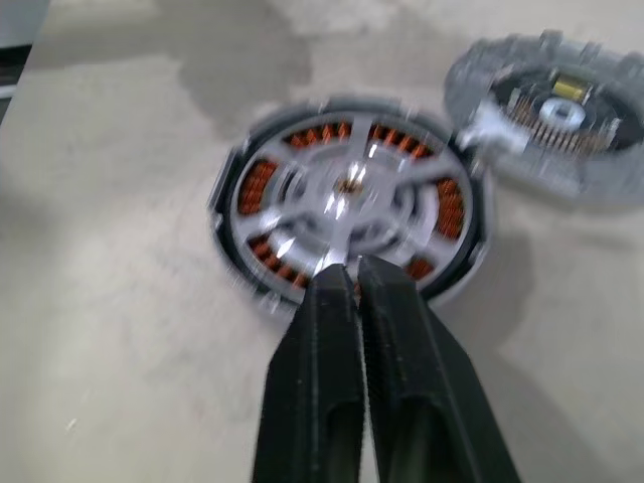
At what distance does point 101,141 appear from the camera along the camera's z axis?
167 mm

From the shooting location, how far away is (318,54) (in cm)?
19.1

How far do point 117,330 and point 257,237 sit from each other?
5.2 cm

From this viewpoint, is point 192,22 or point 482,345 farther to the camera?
point 192,22

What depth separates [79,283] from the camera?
0.13 m

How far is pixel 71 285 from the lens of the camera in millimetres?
130

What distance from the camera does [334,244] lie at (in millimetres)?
117

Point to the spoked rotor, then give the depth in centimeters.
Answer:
(348,206), 12.1 centimeters

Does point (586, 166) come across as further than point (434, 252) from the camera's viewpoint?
Yes

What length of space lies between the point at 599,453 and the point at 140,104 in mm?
206

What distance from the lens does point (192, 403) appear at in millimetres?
109

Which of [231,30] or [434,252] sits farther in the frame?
[231,30]

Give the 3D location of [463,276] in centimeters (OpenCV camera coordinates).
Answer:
(4.2, 1.0, 11.2)

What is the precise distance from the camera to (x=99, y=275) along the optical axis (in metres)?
0.13

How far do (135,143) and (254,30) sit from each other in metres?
0.09

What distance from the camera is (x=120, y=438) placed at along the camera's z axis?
0.347ft

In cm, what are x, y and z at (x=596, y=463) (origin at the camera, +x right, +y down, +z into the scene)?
(7.0, 5.5, 9.8)
